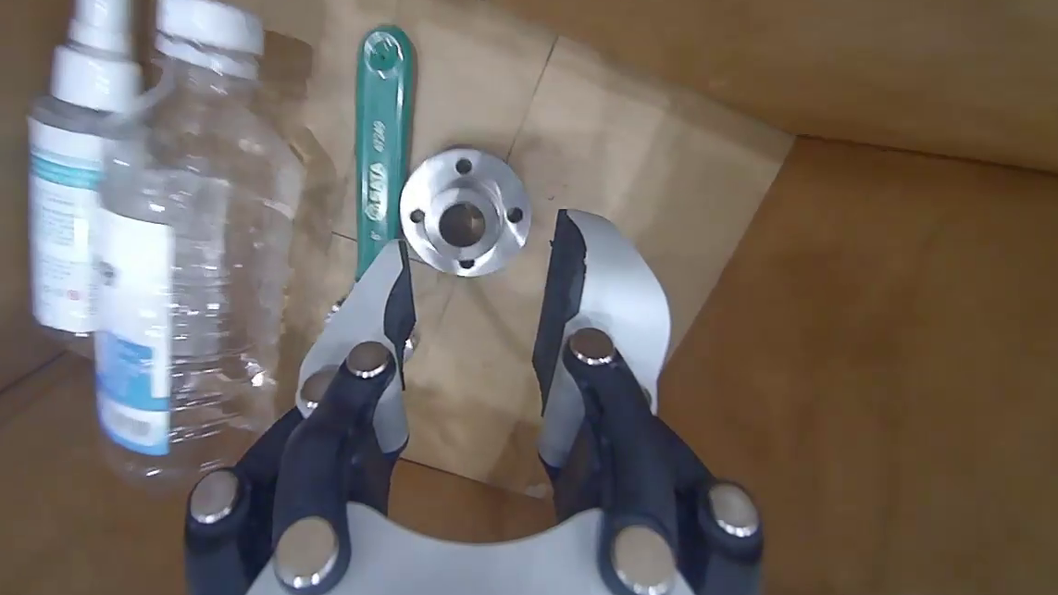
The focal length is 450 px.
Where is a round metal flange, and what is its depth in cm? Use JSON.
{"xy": [466, 216], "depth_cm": 18.4}
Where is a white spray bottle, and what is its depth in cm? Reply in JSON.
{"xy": [81, 151], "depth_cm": 15.1}
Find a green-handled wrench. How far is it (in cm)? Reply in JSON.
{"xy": [381, 132], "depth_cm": 17.5}
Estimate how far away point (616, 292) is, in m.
0.093
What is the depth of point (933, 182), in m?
0.116
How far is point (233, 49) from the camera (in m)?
0.138
